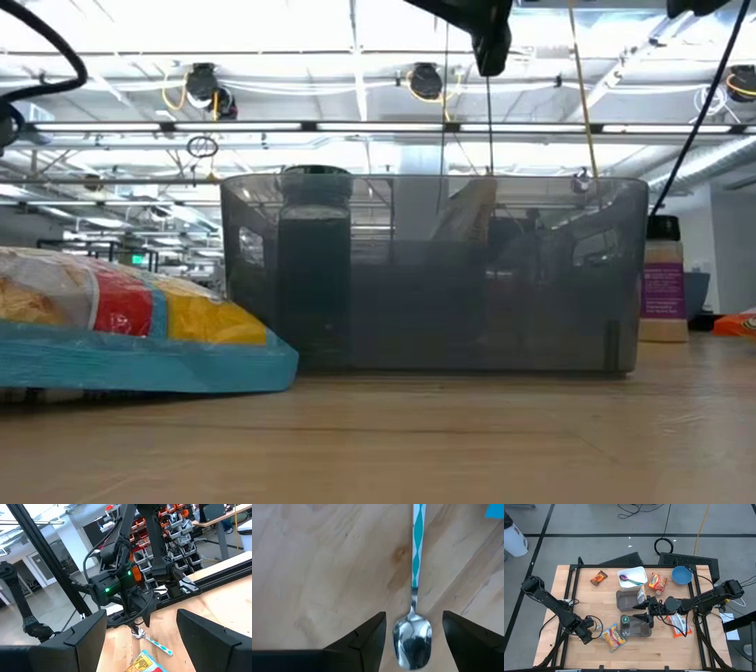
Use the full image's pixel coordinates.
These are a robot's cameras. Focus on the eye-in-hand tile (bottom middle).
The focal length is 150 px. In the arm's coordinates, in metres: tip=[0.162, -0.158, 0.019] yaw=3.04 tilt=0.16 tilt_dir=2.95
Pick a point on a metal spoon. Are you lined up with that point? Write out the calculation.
Metal spoon: at (411, 641)
Where the gripper would land: (406, 600)
Gap right in the picture ≈ 0.002 m
Gap up in the picture ≈ -0.030 m
Picture right, in the arm's axes = (cos(yaw), sin(yaw)) = (cos(3.04), sin(3.04)) = (-0.995, 0.101)
Picture up, in the arm's axes = (-sin(yaw), cos(yaw)) = (-0.101, -0.995)
Move = gap right × picture right + gap up × picture up = 0.002 × (-0.995, 0.101) + (-0.030) × (-0.101, -0.995) = (0.001, 0.030) m
New position = tip + move = (0.162, -0.158) + (0.001, 0.030) = (0.163, -0.128) m
Length of the move = √(0.001² + 0.030²) = 0.030 m
Lined up (within 0.02 m)? 0.030 ≥ 0.02, so no
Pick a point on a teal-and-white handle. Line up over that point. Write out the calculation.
Teal-and-white handle: at (417, 546)
Where the gripper would land: (406, 600)
Gap right in the picture ≈ 0.007 m
Gap up in the picture ≈ 0.047 m
Picture right, in the arm's axes = (cos(yaw), sin(yaw)) = (cos(3.04), sin(3.04)) = (-0.995, 0.101)
Picture up, in the arm's axes = (-sin(yaw), cos(yaw)) = (-0.101, -0.995)
Move = gap right × picture right + gap up × picture up = 0.007 × (-0.995, 0.101) + 0.047 × (-0.101, -0.995) = (-0.012, -0.046) m
New position = tip + move = (0.162, -0.158) + (-0.012, -0.046) = (0.150, -0.204) m
Length of the move = √((-0.012)² + (-0.046)²) = 0.048 m
Lined up to begin with (within 0.02 m)? 0.048 ≥ 0.02, so no
